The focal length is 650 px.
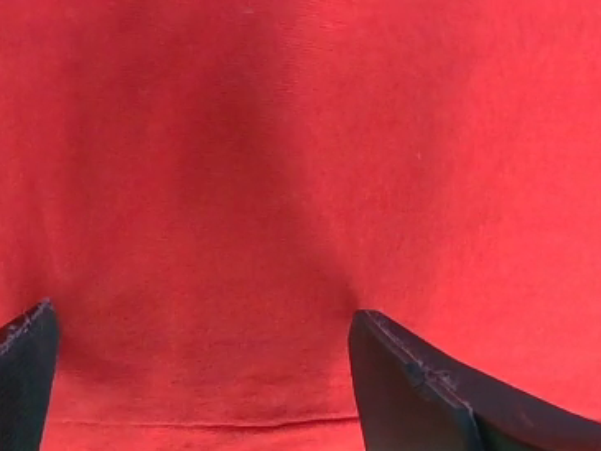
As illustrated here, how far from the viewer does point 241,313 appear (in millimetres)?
153

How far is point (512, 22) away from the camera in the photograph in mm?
140

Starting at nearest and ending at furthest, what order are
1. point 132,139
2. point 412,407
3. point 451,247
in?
point 412,407
point 132,139
point 451,247

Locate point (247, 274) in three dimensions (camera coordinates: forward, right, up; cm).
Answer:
(15.0, -1.2, -1.1)

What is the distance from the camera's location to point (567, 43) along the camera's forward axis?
5.65 inches

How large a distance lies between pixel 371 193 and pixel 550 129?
4.1 cm

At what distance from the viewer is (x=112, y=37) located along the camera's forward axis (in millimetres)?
127

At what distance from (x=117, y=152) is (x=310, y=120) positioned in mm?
42

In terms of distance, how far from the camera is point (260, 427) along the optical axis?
166 mm

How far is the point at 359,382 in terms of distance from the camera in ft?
0.468

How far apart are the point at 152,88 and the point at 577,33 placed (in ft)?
0.293

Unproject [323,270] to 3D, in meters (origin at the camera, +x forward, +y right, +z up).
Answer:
(0.153, 0.005, -0.011)

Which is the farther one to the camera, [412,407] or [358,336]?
[358,336]

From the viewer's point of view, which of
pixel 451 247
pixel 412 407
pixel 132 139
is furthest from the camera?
pixel 451 247

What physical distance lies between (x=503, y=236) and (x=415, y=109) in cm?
3.8

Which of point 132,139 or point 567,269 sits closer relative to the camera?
point 132,139

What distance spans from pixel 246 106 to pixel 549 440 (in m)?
0.087

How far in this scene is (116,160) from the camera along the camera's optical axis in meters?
0.136

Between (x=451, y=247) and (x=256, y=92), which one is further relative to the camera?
(x=451, y=247)

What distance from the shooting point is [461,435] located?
0.290 ft

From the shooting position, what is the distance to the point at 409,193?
0.491 ft

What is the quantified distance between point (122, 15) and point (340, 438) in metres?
0.117

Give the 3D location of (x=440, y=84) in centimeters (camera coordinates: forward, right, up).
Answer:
(14.2, 2.9, 3.0)
